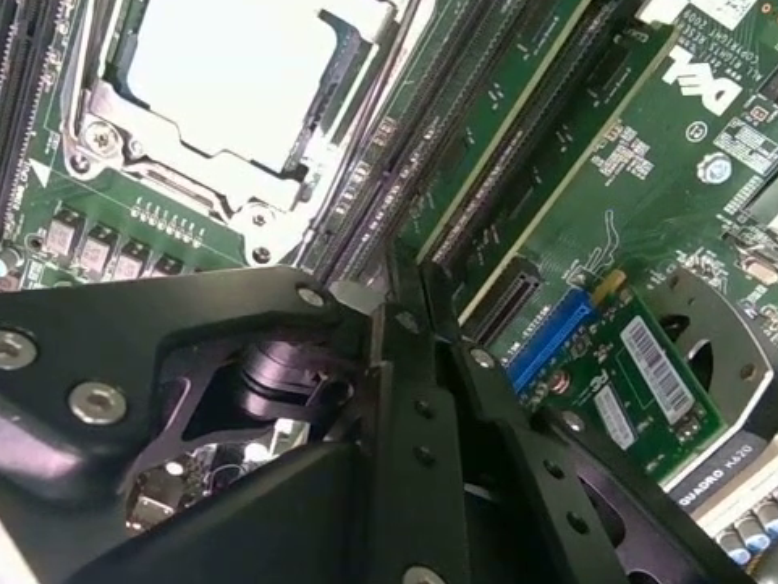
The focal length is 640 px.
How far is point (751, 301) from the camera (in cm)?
18.4
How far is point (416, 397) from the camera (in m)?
0.099
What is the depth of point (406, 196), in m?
0.174
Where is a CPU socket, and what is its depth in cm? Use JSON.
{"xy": [253, 49], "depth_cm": 15.3}
